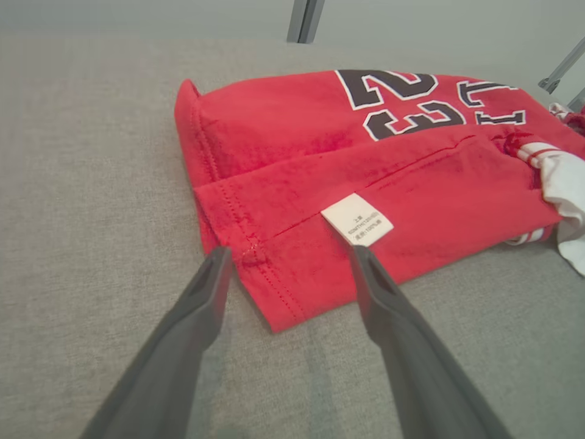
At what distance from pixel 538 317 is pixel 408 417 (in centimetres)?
20.5

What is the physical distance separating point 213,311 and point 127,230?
11.0cm

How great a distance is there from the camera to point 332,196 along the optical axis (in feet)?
0.57

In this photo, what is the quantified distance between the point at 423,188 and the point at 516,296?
107 mm

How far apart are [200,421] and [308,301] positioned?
0.231 feet

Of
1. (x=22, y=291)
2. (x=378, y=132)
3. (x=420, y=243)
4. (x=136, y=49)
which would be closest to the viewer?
(x=22, y=291)

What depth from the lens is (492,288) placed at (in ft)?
0.67

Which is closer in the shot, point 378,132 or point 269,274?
point 269,274

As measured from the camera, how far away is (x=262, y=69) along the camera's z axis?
308 mm

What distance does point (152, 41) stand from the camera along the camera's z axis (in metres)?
0.31

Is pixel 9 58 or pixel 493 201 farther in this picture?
pixel 9 58

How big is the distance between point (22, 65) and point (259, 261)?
261mm

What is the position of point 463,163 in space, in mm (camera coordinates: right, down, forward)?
(120, -39, 209)

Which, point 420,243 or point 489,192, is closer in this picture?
point 420,243

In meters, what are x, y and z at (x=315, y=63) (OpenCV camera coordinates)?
(0.027, -0.178, 0.347)

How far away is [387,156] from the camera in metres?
0.19

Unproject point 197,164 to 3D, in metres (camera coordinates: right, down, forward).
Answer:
(-0.053, -0.031, 0.170)

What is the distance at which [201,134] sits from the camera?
0.17 metres

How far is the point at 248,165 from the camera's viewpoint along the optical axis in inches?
6.60

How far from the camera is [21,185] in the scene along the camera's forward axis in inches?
6.50

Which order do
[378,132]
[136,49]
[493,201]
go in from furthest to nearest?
1. [136,49]
2. [378,132]
3. [493,201]

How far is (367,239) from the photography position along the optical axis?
0.510 feet

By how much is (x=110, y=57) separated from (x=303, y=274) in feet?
0.87
